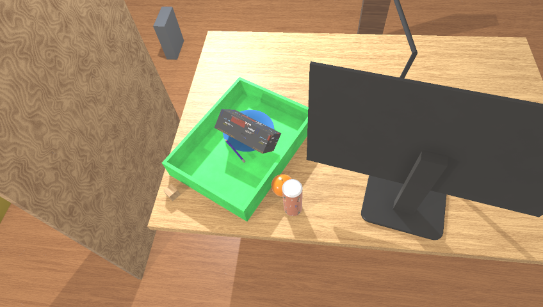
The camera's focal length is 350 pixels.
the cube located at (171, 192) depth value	105 centimetres.
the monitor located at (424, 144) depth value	76 centimetres.
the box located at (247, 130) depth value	104 centimetres.
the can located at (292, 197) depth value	91 centimetres.
